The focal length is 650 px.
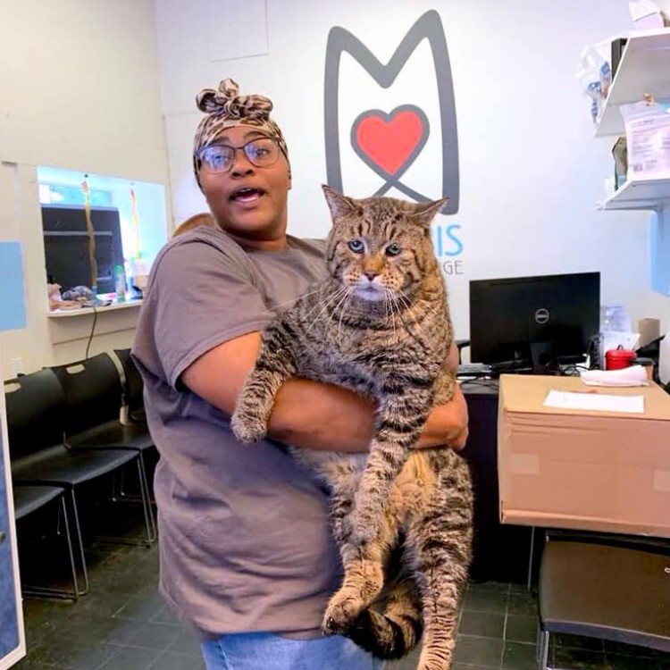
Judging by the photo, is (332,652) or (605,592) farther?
(605,592)

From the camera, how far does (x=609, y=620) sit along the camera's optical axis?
1.73 m

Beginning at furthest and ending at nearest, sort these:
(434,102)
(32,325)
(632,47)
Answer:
(434,102) > (32,325) > (632,47)

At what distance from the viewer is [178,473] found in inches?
43.0

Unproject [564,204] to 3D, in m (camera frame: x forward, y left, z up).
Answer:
(3.94, -1.39, 0.79)

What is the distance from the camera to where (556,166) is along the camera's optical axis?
3916 millimetres

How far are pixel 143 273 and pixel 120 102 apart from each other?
3.59 feet

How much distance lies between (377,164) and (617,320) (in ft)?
5.86

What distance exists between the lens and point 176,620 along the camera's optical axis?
8.73 feet

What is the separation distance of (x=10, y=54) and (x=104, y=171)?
0.82 m

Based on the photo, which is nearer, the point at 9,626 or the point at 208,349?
the point at 208,349

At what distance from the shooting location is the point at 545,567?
200cm

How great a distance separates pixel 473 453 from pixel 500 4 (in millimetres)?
2724

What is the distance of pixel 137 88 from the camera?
170 inches

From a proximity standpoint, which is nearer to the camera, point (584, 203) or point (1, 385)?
point (1, 385)

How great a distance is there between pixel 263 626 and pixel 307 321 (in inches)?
20.4

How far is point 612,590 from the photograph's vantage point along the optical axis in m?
1.86

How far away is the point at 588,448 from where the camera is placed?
187cm

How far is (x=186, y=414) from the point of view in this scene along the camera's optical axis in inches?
42.8

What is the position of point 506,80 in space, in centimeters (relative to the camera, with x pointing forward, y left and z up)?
(392, -104, 154)

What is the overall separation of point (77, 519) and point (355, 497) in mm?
2216

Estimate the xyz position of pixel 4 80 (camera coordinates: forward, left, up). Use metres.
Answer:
(3.26, 1.66, 1.28)

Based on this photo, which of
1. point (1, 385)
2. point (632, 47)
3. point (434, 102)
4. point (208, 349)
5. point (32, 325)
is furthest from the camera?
point (434, 102)
